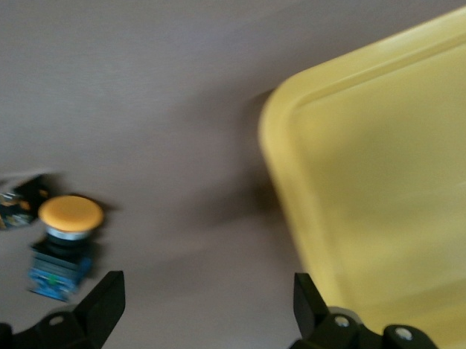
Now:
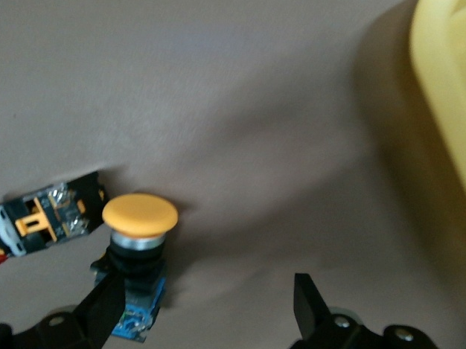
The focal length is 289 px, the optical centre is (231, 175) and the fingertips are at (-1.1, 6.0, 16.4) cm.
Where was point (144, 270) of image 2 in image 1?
[72, 253]
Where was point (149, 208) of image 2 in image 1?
[79, 211]
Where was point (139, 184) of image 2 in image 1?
[76, 187]
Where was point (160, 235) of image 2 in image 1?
[86, 231]
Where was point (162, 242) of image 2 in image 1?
[88, 236]
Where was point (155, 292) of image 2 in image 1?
[81, 268]
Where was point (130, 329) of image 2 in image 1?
[58, 292]
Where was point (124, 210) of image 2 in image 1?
[58, 211]
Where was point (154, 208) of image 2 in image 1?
[82, 211]
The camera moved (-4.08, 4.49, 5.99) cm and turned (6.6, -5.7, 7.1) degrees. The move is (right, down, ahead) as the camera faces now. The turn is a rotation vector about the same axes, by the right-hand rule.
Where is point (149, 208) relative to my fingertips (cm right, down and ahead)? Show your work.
In image 1: (79, 211)
Lens distortion: small
Corrected for the turn = (79, 211) rotated by (-6.6, 5.7, -7.1) degrees = (118, 260)
Shift in y = 260 - 208 = 52 px
Pixels from centre = 260 - 175 = 85 px
Depth = (focal length · move down - pixels from centre · move ahead) / shift = (289 · 4.49 - 85 · 5.99) / 52 = (1297.61 - 509.15) / 52 = 788.46 / 52 = 15.2 cm
Right of the camera = (x - centre x) · depth / focal length = (149 - 231) · 15.2 / 289 = -4.3 cm
Down from the camera = (y - centre y) · depth / focal length = (208 - 175) · 15.2 / 289 = 1.7 cm
Offset = (right, down, depth) - fingertips = (-4.3, 1.7, 15.2) - (-1.1, 6.0, 16.4) = (-3.2, -4.3, -1.2) cm
Would closing now pinch that exact spot? no
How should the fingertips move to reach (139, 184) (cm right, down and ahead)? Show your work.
In image 1: (76, 187)
Lens distortion: small
Corrected for the turn = (76, 187) rotated by (-6.6, 5.7, -7.1) degrees = (114, 236)
Shift in y = 236 - 184 = 52 px
Pixels from centre = 236 - 175 = 61 px
Depth = (focal length · move down - pixels from centre · move ahead) / shift = (289 · 4.49 - 61 · 5.99) / 52 = (1297.61 - 365.39) / 52 = 932.22 / 52 = 17.9 cm
Right of the camera = (x - centre x) · depth / focal length = (139 - 231) · 17.9 / 289 = -5.7 cm
Down from the camera = (y - centre y) · depth / focal length = (184 - 175) · 17.9 / 289 = 0.6 cm
Offset = (right, down, depth) - fingertips = (-5.7, 0.6, 17.9) - (-1.1, 6.0, 16.4) = (-4.6, -5.4, 1.5) cm
Would closing now pinch that exact spot? no
